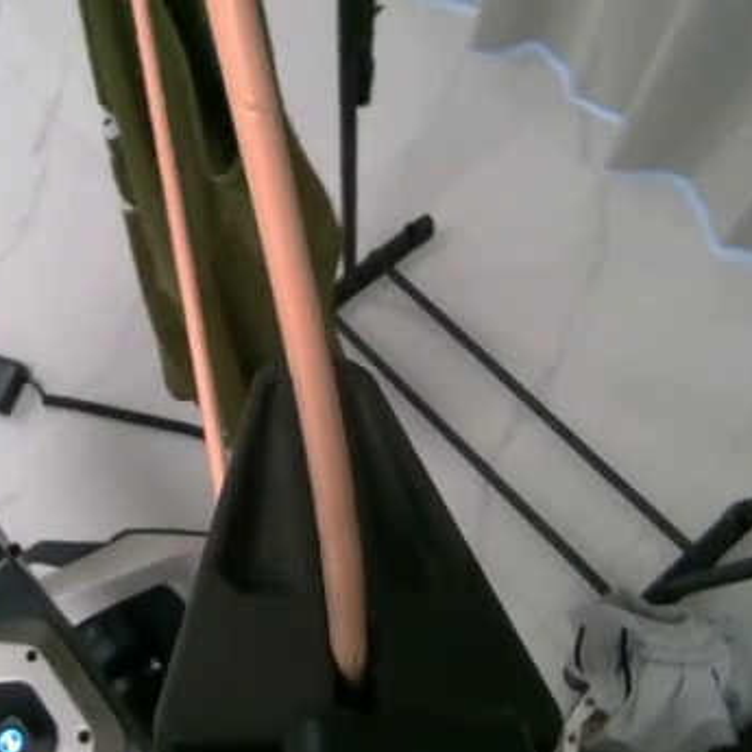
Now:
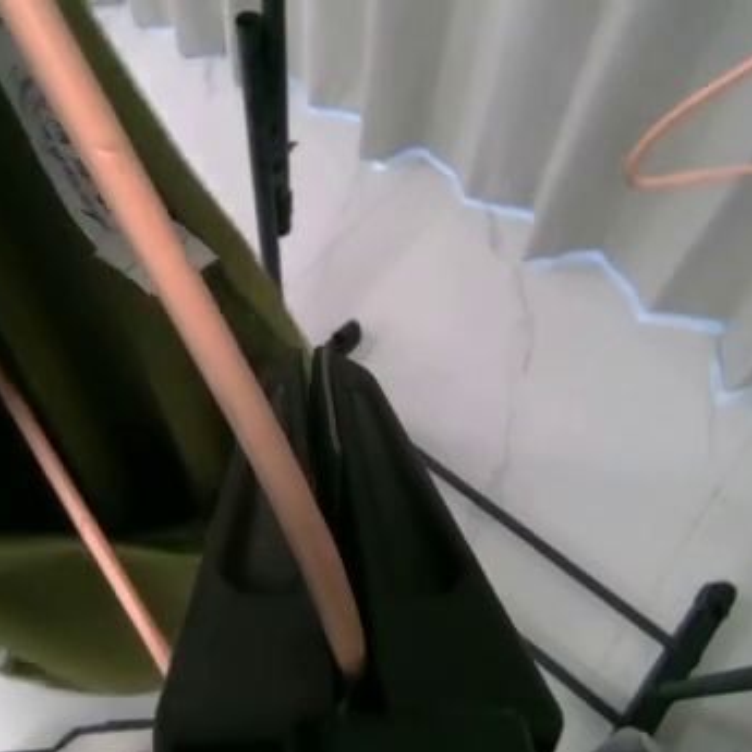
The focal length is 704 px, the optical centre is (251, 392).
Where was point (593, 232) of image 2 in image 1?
[680, 154]
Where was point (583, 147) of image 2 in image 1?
[686, 52]
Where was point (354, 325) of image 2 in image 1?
[427, 220]
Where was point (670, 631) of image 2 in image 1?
[692, 538]
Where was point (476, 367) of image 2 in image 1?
[543, 272]
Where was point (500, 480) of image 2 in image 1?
[548, 380]
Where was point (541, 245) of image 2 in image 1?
[624, 158]
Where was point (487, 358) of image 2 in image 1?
[555, 265]
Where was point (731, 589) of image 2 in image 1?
out of view
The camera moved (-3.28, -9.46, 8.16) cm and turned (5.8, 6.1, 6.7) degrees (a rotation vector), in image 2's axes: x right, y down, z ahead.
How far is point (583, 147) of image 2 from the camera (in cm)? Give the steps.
Same point in image 1: (686, 52)
Lens distortion: too large to triangulate
Depth by eye: about 114.5 cm
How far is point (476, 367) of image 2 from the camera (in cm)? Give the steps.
Same point in image 1: (543, 272)
Lens distortion: small
Corrected for the turn = (543, 272) rotated by (-5.8, -6.1, -6.7) degrees = (444, 320)
Parallax in y = 320 - 367 = -47 px
Pixels from centre = 320 - 392 = -72 px
Depth = (focal length * move down - pixels from centre * move ahead) / parallax = (704 * (-9.46) - (-72) * 8.16) / (-47) = (-6659.84 - (-587.52)) / (-47) = -6072.32 / (-47) = 129.2 cm
